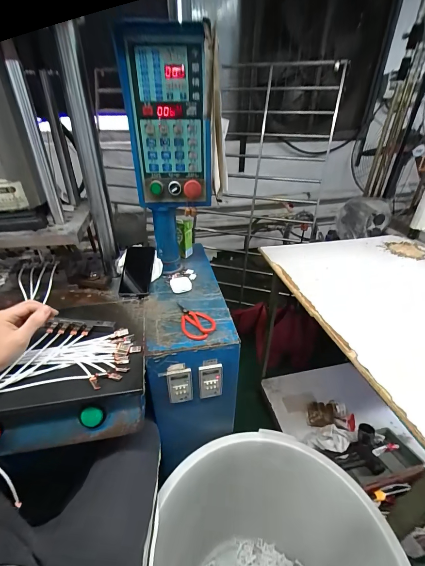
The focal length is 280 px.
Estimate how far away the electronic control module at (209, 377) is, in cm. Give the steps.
Endpoints: (209, 360), (211, 398)
True size: about 8.0 cm
Size in the image = sqrt((211 - 209)^2 + (398 - 360)^2) = 38 px
Distance = focal length * true size / size in the image = 280 * 8.0 / 38 = 58.9 cm
